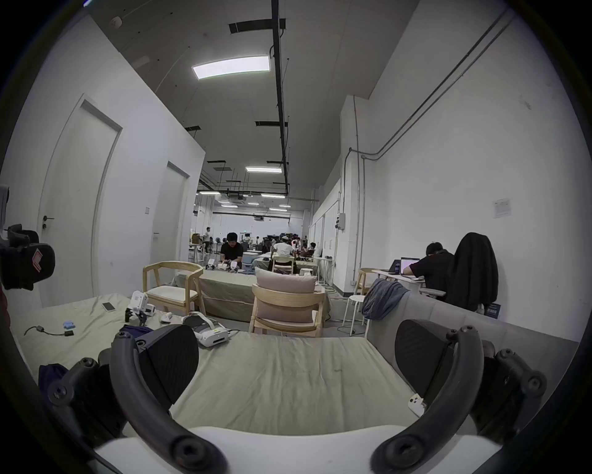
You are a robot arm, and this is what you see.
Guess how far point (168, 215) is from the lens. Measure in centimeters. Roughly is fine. 280 cm
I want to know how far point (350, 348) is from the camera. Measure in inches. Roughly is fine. 33 in
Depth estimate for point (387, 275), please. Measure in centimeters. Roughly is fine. 206 cm
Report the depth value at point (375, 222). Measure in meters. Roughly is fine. 3.62 m
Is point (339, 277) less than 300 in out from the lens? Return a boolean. True
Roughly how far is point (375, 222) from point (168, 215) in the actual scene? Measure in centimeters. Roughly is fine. 430 cm
